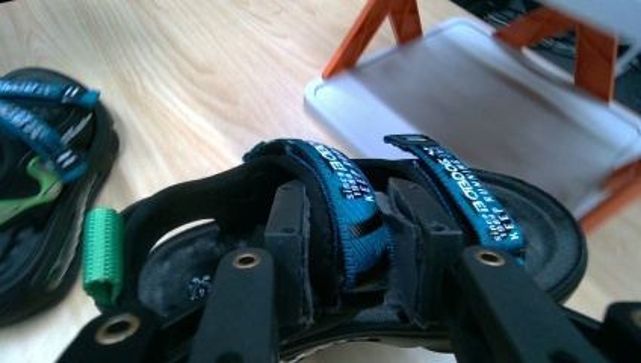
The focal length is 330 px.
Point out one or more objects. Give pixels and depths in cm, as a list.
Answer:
- sandal (486, 227): 9.5 cm

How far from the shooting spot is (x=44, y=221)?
0.638 ft

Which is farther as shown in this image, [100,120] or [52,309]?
[100,120]

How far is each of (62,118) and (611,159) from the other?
0.441 m

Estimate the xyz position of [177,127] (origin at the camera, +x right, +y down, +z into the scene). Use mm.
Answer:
(-123, -46, 284)

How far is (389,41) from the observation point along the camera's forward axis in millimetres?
383

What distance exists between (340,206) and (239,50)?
0.309 m

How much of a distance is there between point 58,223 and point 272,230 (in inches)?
7.62

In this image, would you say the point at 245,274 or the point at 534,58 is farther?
the point at 534,58

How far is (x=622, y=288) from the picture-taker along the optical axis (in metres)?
0.236

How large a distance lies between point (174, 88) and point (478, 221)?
0.983 feet

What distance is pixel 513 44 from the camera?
0.376 metres

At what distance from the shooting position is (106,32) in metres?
0.349

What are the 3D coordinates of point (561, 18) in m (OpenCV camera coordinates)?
(0.244, -0.164, 0.329)

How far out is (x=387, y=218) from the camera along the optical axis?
3.90 inches

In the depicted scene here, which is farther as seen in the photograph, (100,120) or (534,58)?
(534,58)

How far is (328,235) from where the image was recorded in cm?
9.2

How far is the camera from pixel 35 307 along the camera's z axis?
18.6 centimetres
